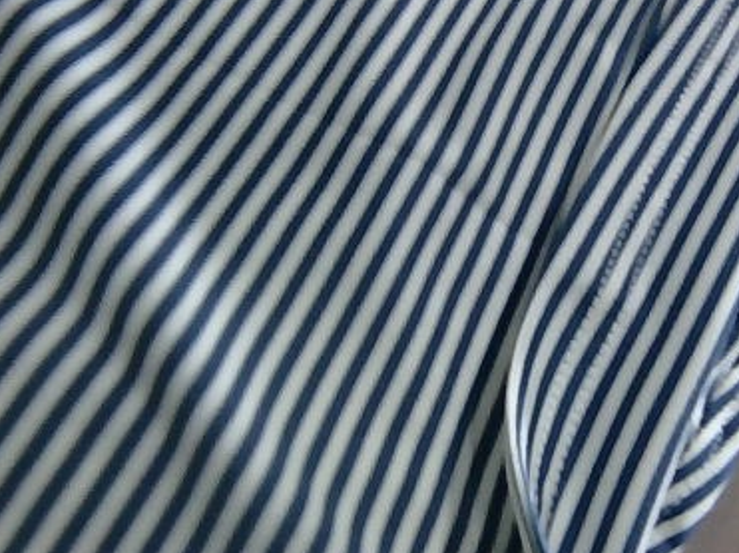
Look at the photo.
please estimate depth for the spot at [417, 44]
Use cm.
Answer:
21.3 centimetres or so.
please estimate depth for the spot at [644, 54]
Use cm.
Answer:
22.5 centimetres or so.
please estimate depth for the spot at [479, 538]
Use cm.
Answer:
17.8 centimetres or so.
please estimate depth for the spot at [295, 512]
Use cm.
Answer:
16.9 centimetres or so.
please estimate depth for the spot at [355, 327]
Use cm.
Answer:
18.7 centimetres or so.
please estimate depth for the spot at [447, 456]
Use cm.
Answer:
18.2 centimetres or so.
